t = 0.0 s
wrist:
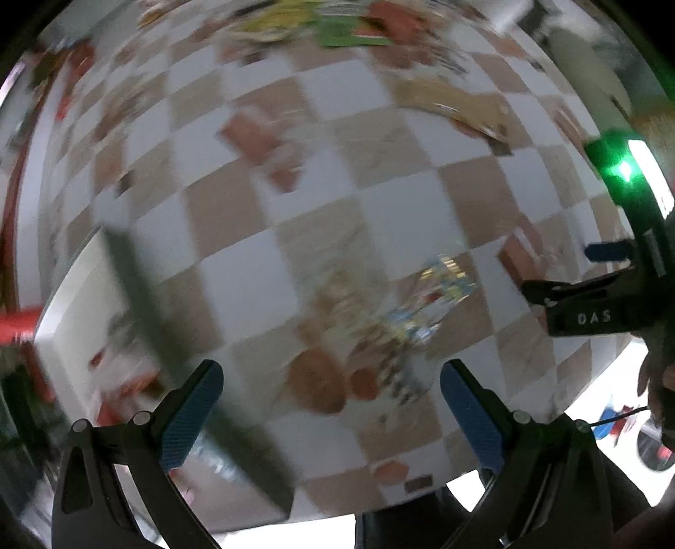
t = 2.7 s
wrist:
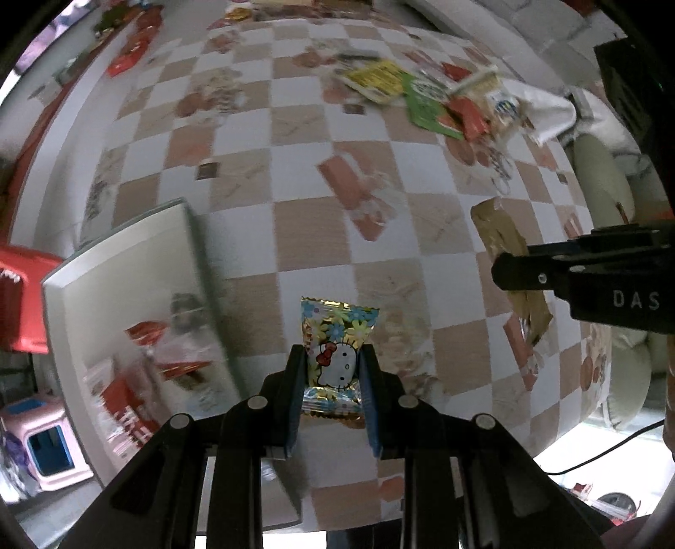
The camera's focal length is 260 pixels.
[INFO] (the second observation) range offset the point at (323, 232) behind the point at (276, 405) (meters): 0.141
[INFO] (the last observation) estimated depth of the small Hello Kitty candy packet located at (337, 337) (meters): 0.121
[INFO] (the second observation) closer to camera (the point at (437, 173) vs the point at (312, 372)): point at (312, 372)
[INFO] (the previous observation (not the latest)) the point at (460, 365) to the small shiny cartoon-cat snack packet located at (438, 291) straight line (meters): 0.083
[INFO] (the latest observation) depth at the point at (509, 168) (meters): 0.254
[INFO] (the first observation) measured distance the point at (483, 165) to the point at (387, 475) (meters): 0.260
